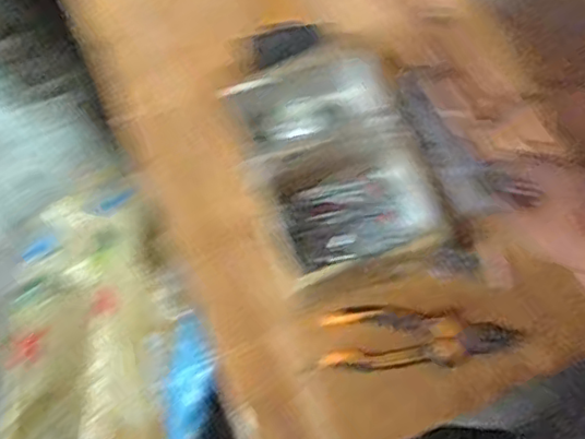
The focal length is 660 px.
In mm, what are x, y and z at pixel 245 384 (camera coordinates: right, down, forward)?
(-46, 159, 632)

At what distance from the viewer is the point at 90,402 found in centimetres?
139.2

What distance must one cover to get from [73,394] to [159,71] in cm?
90.3

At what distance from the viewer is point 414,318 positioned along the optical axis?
62.1cm

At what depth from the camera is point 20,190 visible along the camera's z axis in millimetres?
1481

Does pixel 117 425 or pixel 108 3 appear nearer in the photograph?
pixel 108 3

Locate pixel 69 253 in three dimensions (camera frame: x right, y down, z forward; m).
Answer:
(-0.462, 0.071, 1.360)

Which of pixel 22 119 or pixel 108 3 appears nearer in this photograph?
pixel 108 3

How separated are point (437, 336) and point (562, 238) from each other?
0.154 meters

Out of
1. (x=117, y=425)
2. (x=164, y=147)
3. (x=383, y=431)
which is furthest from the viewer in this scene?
(x=117, y=425)

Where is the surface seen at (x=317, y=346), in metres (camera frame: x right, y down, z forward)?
(0.024, 0.123, 0.636)

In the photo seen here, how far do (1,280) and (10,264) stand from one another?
40 mm

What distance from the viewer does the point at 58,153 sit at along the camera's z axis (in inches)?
57.65

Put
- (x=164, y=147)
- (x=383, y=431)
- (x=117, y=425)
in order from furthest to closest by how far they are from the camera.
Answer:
(x=117, y=425), (x=164, y=147), (x=383, y=431)

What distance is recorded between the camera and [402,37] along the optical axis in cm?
73.7

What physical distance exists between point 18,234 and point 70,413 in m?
0.422

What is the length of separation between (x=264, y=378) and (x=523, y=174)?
0.303 m

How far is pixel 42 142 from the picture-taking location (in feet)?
4.788

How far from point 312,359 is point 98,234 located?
0.852 m

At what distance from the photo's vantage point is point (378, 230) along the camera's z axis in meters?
0.649

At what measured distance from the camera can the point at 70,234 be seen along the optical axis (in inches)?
53.23

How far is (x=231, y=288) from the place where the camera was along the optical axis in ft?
2.197

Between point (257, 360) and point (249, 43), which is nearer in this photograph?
point (257, 360)
